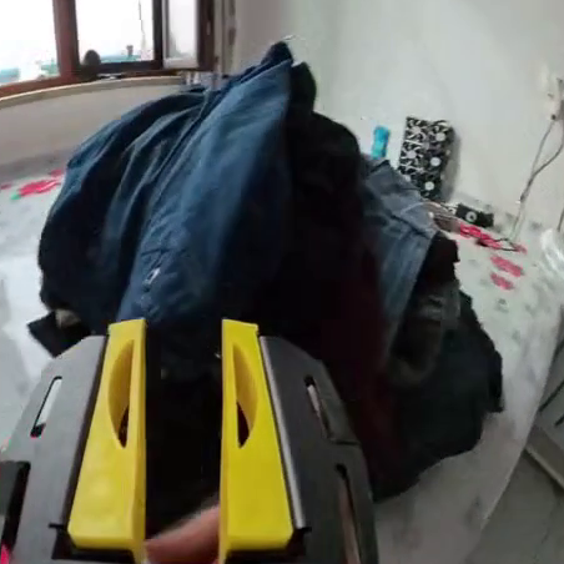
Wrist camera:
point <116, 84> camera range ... 1.63 metres.
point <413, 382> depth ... 0.35 metres.
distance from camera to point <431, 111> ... 1.62 metres.
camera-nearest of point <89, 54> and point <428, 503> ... Point <428, 503>.
